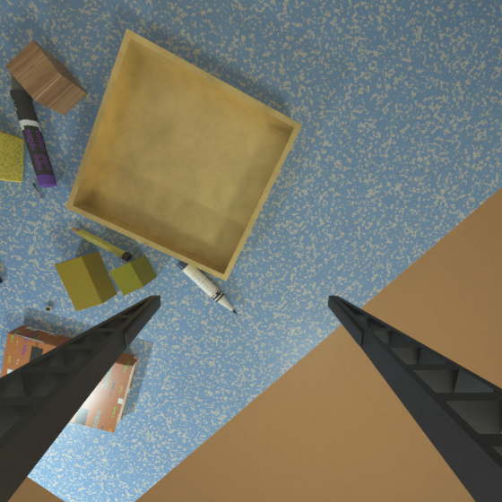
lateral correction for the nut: 28.2 centimeters left
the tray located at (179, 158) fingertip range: 23.6 centimeters
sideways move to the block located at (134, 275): 13.7 centimeters left
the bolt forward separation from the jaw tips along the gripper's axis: 18.8 centimeters
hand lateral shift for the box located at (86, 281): 20.3 centimeters left
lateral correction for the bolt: Left
